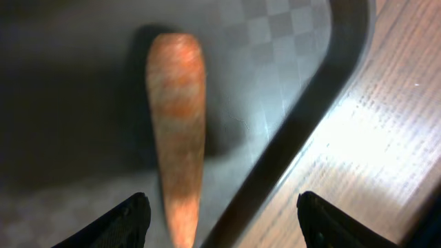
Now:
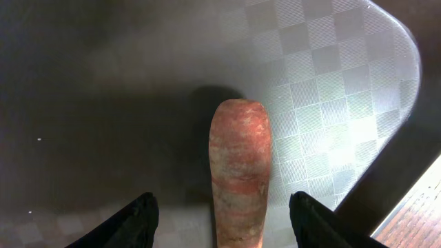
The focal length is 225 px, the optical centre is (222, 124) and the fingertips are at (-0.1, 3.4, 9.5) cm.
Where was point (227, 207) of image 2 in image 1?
[165, 133]
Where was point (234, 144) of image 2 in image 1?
[168, 68]
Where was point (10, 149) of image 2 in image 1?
out of view
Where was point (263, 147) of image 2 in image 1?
[194, 73]
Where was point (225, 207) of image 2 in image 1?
[163, 134]
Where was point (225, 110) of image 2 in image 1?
[159, 40]
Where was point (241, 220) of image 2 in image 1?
[178, 144]
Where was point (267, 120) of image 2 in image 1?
[198, 50]
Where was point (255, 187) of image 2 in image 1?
[189, 111]
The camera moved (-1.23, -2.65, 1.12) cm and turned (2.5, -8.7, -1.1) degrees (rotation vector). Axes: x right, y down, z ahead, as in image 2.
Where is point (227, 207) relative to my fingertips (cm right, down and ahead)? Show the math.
In image 1: (165, 133)
Lens distortion: small
Without the rotation = (165, 133) rotated by (-2.5, 8.7, 1.1) degrees = (200, 142)
Shift in y = 142 - 207 = -65 px
Pixels from centre = 142 - 124 = 18 px
Depth = (focal length * move down - pixels from centre * move ahead) / shift = (225 * (-2.65) - 18 * 1.12) / (-65) = (-596.25 - 20.16) / (-65) = -616.41 / (-65) = 9.5 cm
Right of the camera = (x - centre x) * depth / focal length = (227 - 222) * 9.5 / 225 = 0.2 cm
Down from the camera = (y - centre y) * depth / focal length = (207 - 124) * 9.5 / 225 = 3.5 cm
From the fingertips = (right, down, depth) - fingertips = (0.2, 3.5, 9.5) - (-0.1, 3.4, 9.5) = (0.3, 0.1, 0.0) cm
If I closed now, would that point be between the fingertips? yes
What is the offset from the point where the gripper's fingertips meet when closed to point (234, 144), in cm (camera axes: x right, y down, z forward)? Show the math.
In image 1: (168, 68)
Lens distortion: small
Without the rotation = (168, 68) rotated by (-2.5, 8.7, 1.1) degrees = (204, 79)
Shift in y = 79 - 144 = -65 px
Pixels from centre = 79 - 124 = -45 px
Depth = (focal length * move down - pixels from centre * move ahead) / shift = (225 * (-2.65) - (-45) * 1.12) / (-65) = (-596.25 - (-50.4)) / (-65) = -545.85 / (-65) = 8.4 cm
Right of the camera = (x - centre x) * depth / focal length = (234 - 222) * 8.4 / 225 = 0.4 cm
Down from the camera = (y - centre y) * depth / focal length = (144 - 124) * 8.4 / 225 = 0.7 cm
From the fingertips = (right, down, depth) - fingertips = (0.4, 0.7, 8.4) - (-0.1, 3.4, 9.5) = (0.5, -2.7, -1.1) cm
If I closed now, would that point be between the fingertips? no
